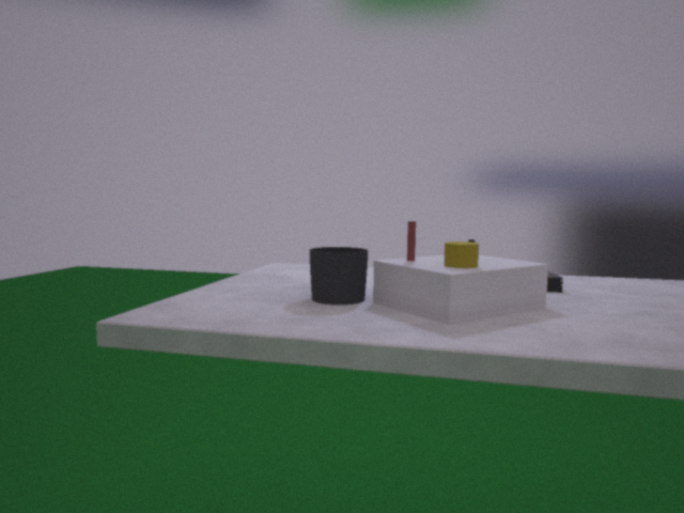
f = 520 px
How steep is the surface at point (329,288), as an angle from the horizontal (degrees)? 86
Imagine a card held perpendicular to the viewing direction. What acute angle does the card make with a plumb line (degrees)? 7
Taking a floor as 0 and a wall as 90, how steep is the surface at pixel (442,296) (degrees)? 90
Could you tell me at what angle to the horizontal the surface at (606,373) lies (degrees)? 90
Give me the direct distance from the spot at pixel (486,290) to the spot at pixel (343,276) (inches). 7.2
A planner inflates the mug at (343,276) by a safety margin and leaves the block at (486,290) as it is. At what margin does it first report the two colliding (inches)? 0.4
